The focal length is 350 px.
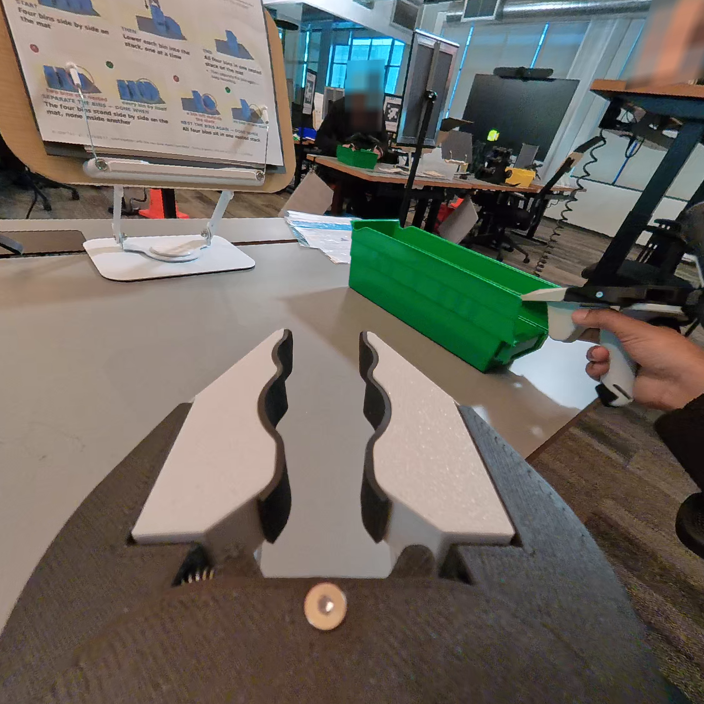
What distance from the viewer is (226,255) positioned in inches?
23.30

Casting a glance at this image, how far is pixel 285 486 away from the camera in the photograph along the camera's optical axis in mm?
76

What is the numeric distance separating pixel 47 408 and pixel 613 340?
52.1 cm

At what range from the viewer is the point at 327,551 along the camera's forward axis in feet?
0.71

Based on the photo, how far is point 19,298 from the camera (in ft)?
1.23

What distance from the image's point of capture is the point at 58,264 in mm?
460

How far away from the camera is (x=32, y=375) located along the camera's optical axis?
287 mm

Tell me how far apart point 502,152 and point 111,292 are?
3983 millimetres

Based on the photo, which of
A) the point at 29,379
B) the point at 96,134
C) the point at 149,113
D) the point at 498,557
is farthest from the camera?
the point at 149,113

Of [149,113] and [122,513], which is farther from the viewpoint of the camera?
[149,113]

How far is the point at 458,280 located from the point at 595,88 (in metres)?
1.61

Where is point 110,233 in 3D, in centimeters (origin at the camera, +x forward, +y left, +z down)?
(58.9, 41.6, -20.3)

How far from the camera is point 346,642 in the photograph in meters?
0.04

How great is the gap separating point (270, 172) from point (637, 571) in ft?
4.76

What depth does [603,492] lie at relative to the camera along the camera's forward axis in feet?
4.35

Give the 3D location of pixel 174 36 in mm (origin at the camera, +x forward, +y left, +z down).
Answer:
(415, 208, -366)

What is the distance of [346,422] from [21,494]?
0.23 meters

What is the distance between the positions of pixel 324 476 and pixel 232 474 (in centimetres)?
20.4

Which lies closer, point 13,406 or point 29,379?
point 13,406

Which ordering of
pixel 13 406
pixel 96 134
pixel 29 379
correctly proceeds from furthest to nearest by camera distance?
pixel 96 134 → pixel 29 379 → pixel 13 406

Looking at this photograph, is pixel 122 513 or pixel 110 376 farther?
pixel 110 376

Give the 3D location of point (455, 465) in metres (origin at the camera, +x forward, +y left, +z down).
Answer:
(0.077, -0.022, 0.025)

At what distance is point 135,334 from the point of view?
0.36 meters
